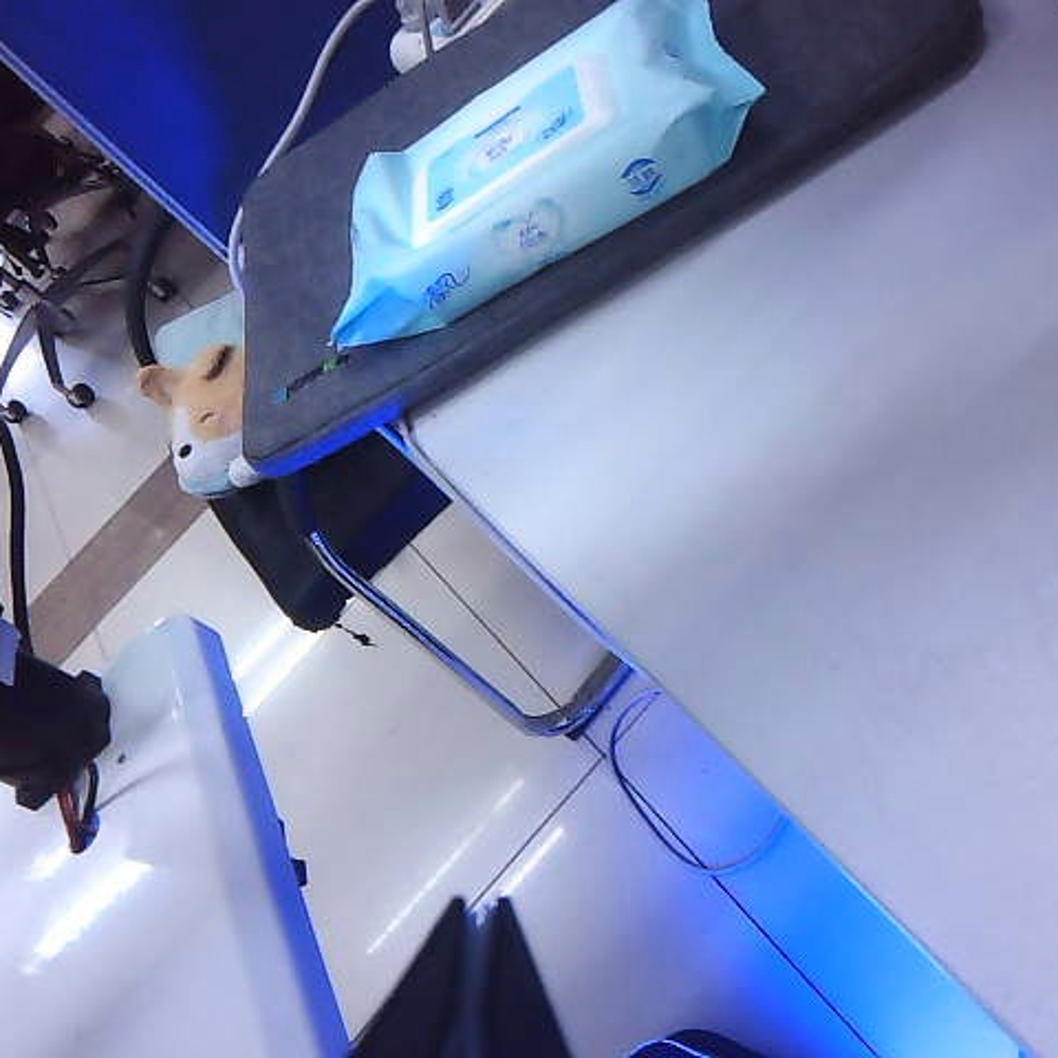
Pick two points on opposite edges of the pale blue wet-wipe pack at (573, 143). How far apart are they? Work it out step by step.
Physical span ≈ 20.3 cm
Endpoints: (353, 281), (721, 51)
Span in the image = sqrt((721 - 353)^2 + (281 - 51)^2) = 434 px
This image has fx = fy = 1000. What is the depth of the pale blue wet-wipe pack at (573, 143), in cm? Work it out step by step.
Distance = focal length * physical span / span in the image = 1000 * 20.3 / 434 = 46.8 cm
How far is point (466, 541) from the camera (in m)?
1.654
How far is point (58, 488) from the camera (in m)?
2.599
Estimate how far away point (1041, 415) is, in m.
0.333
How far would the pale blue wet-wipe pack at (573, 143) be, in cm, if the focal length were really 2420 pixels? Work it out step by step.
Distance = focal length * physical span / span in the image = 2420 * 20.3 / 434 = 113.2 cm
